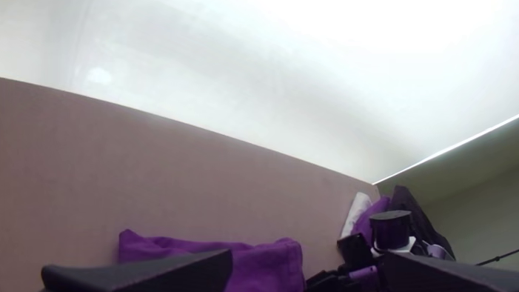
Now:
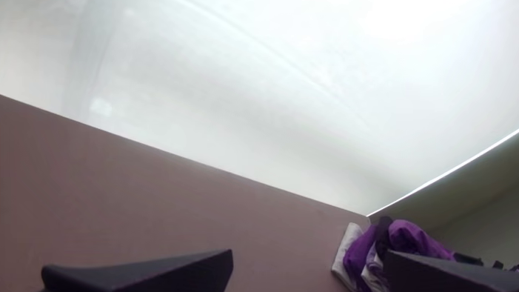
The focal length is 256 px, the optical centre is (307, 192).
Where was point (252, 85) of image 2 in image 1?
[253, 36]
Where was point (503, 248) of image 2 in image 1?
[508, 229]
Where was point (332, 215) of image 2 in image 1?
[337, 183]
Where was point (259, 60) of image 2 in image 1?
[261, 7]
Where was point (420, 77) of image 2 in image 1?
[442, 39]
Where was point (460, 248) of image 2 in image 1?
[463, 223]
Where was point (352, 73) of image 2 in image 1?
[367, 26]
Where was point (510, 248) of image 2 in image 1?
[515, 230]
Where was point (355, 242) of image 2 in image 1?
[364, 215]
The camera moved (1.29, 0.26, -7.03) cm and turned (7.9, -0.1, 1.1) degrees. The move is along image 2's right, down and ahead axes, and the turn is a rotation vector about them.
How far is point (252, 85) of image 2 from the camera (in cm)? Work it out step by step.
Match in image 1: (253, 36)
Lens distortion: too large to triangulate
Depth ~ 50.2 cm
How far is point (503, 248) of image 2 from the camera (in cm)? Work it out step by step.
Match in image 1: (508, 229)
Lens distortion: too large to triangulate
Depth ~ 145.2 cm
